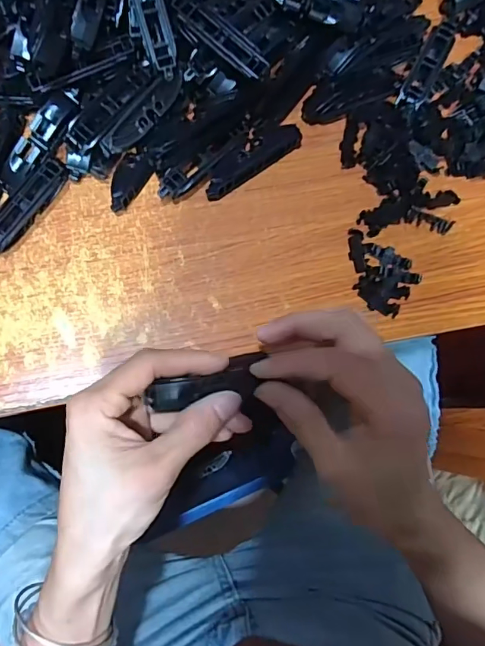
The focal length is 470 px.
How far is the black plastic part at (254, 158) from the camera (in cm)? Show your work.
Endpoints: (206, 192), (299, 129)
Real size ≈ 8.2 cm
Size in pixels = √((299 − 206)² + (192 − 129)²) = 112 px
Depth = focal length × real size / size in pixels = 470 × 8.2 / 112 = 34.4 cm
